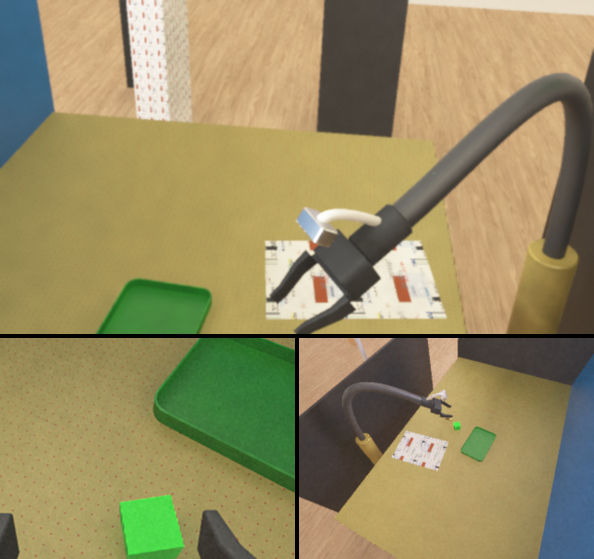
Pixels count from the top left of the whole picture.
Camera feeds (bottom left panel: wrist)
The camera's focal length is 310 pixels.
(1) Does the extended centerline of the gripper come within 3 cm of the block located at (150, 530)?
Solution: No
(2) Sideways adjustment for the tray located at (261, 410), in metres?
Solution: About 0.153 m to the right, I think.
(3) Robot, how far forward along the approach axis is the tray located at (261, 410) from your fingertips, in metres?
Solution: Something like 0.196 m.
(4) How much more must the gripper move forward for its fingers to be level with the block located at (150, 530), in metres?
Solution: Approximately 0.072 m.
